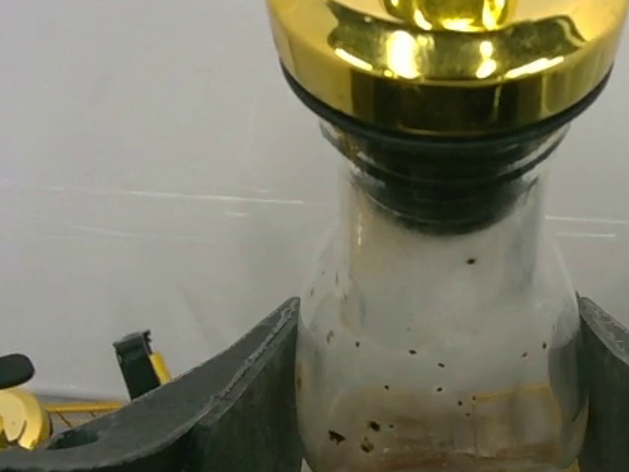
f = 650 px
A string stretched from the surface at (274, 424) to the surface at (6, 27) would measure 26.7 cm.
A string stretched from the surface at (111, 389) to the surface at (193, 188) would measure 27.3 cm.
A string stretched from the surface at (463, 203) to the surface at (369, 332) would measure 3.3 cm.
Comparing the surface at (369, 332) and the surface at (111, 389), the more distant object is the surface at (111, 389).
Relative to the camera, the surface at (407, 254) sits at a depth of 9.7 cm.
